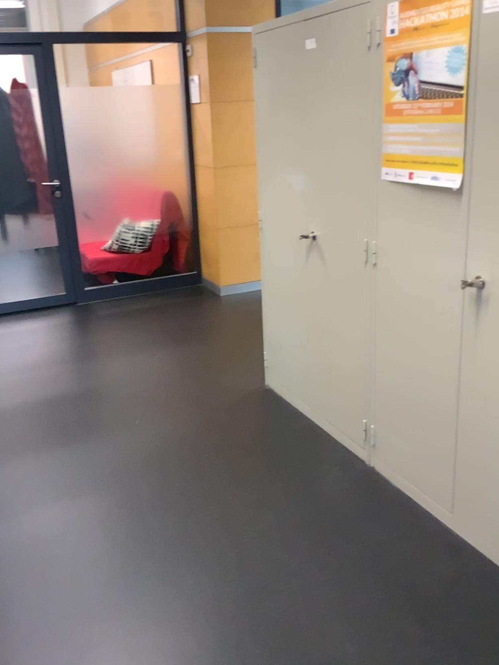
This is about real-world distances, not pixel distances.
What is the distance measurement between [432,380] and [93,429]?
68.6 inches

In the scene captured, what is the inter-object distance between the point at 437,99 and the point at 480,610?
1.60 meters

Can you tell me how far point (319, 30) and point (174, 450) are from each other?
195 centimetres

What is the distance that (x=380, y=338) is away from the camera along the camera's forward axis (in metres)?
2.57

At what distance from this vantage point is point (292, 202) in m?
2.99

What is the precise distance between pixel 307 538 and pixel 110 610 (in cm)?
74

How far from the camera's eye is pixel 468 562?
222 cm

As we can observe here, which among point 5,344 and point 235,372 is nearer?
point 235,372

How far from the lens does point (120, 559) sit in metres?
2.29

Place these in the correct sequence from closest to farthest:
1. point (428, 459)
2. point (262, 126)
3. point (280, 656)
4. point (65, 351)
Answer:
point (280, 656)
point (428, 459)
point (262, 126)
point (65, 351)

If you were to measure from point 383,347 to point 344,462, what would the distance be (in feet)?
1.98

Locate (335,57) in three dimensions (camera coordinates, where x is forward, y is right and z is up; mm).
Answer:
(2469, 338, 1085)

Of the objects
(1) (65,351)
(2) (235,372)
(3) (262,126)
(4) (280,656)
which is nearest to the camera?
(4) (280,656)

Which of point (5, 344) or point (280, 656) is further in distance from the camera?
point (5, 344)

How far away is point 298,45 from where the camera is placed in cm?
267

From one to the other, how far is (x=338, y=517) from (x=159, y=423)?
1150 millimetres

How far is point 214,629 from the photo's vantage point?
1978 millimetres

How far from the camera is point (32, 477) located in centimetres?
282

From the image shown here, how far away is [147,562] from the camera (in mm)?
2274

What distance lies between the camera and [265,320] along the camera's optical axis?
344 centimetres

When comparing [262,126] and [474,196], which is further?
[262,126]

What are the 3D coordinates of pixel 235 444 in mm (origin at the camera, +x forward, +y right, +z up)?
(3050, -68, -532)

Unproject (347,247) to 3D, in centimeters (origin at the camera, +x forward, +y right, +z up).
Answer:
(267, 41, 36)
